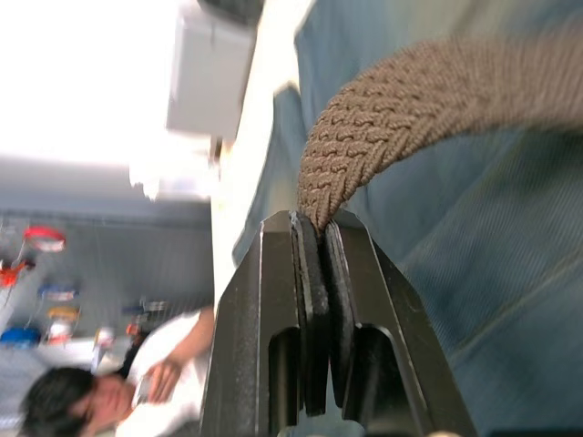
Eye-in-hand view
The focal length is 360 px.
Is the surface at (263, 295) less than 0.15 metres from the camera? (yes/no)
yes
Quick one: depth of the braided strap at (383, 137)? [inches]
approx. 2.9 inches
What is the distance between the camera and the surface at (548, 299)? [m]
approx. 0.114 metres
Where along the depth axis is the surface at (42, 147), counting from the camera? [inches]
approx. 31.1 inches
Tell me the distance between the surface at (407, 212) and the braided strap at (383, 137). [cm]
approx. 12.3 centimetres
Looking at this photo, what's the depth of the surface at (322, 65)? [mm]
approx. 295 millimetres
